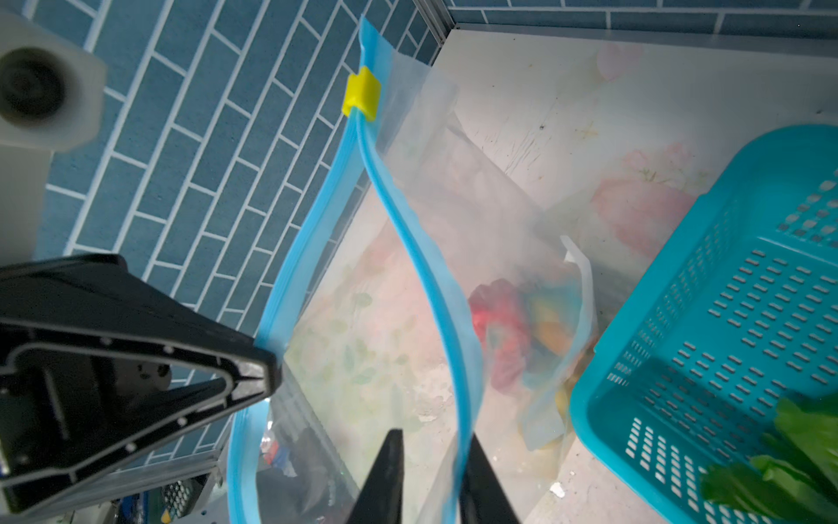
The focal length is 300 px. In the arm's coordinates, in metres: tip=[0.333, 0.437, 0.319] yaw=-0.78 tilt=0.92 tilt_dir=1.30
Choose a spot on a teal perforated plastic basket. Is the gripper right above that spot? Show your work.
Teal perforated plastic basket: at (747, 318)
Spot straight below the gripper: (566, 391)
Offset right in the image ≈ 0.163 m
Offset up in the image ≈ 0.064 m
Image right, in the arm's axes = (cos(yaw), sin(yaw)) = (cos(-0.78), sin(-0.78)) = (0.711, -0.703)
Image up, in the arm's axes = (-sin(yaw), cos(yaw)) = (0.703, 0.711)
Move = offset right × image right + offset up × image up = 0.163 × (0.711, -0.703) + 0.064 × (0.703, 0.711) = (0.161, -0.069) m
Target = tip + move = (0.333, 0.437) + (0.161, -0.069) = (0.494, 0.368) m
Distance to move = √(0.161² + (-0.069)²) = 0.175 m
Lined up (within 0.02 m)? 0.175 ≥ 0.02, so no
